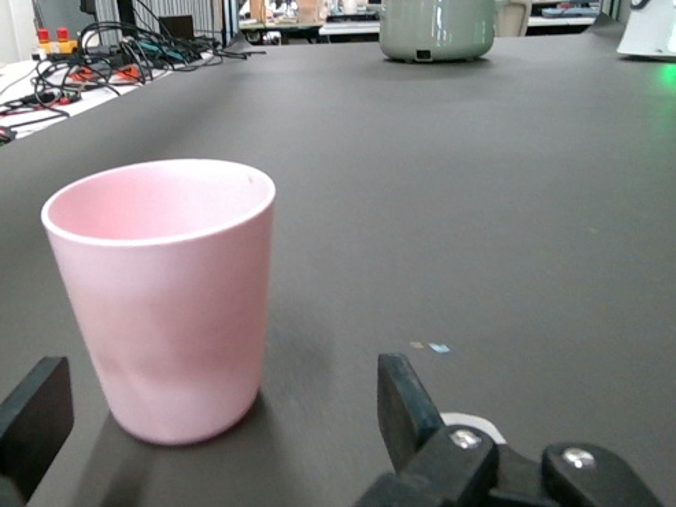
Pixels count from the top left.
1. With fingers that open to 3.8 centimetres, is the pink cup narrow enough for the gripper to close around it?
Nope.
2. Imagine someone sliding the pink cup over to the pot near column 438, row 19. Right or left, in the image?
right
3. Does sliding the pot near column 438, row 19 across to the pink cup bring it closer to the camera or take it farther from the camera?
closer
